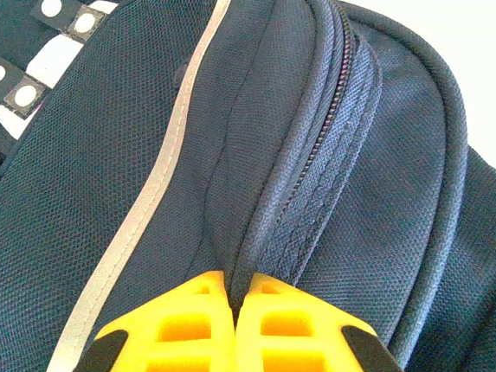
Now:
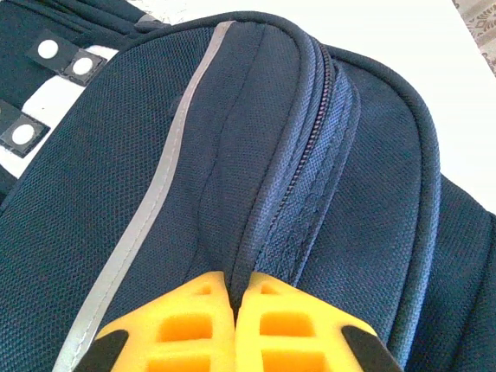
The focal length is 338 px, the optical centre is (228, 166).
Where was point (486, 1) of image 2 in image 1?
out of view
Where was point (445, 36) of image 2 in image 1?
out of view
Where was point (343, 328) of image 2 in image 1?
on the gripper
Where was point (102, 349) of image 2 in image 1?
on the gripper
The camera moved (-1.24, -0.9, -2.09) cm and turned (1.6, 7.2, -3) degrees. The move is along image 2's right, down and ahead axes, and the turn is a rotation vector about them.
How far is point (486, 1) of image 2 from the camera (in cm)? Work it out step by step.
In image 1: out of view, so can't triangulate
Depth: about 56.2 cm
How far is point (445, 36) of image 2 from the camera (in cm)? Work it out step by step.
In image 1: out of view, so can't triangulate
Depth: about 51.9 cm
